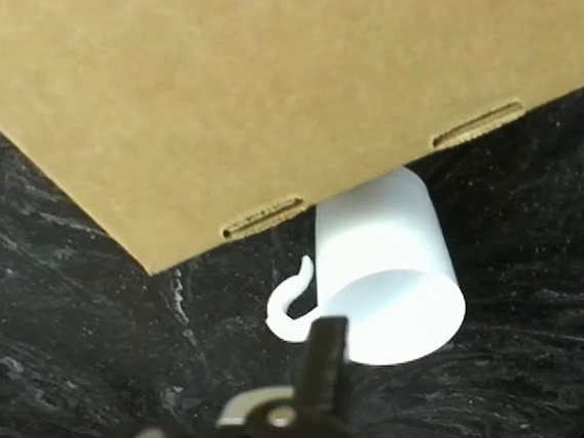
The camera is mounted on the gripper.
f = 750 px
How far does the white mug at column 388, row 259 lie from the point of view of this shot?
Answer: 32.8 centimeters.
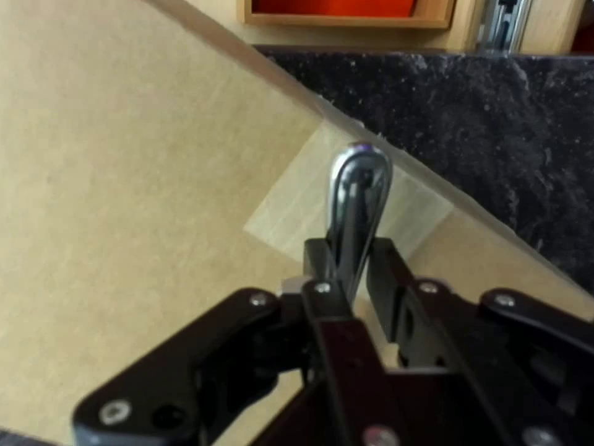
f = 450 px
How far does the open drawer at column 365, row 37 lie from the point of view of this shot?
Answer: 36.2 centimeters.
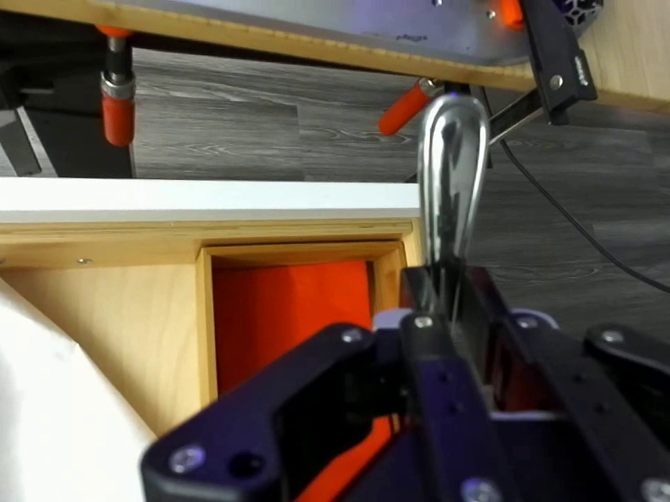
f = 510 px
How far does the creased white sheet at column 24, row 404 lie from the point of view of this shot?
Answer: 34.1 centimeters.
